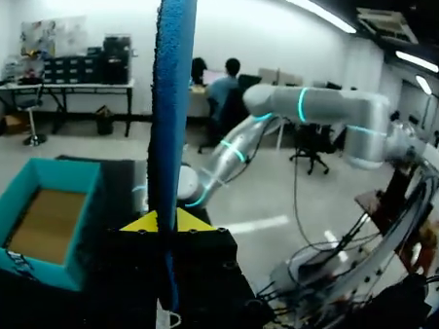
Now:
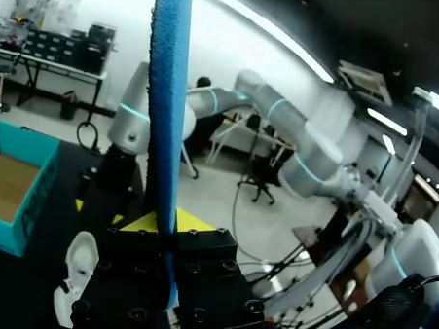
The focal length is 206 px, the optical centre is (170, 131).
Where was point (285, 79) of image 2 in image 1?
[310, 40]
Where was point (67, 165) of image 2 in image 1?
[115, 184]
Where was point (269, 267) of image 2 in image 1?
[336, 242]
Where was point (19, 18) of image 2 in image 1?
[31, 52]
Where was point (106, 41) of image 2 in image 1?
[124, 49]
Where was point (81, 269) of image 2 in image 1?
hidden
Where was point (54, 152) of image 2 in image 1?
[98, 175]
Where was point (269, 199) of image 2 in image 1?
[323, 168]
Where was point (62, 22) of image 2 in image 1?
[74, 44]
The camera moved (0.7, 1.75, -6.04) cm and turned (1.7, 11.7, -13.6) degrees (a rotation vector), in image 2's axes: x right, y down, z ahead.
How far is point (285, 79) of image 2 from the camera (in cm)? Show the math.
In image 1: (310, 40)
Lens distortion: too large to triangulate
Depth by eye ≈ 355.6 cm
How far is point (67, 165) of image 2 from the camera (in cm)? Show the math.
In image 1: (115, 184)
Lens distortion: too large to triangulate
Depth by eye ≈ 79.3 cm
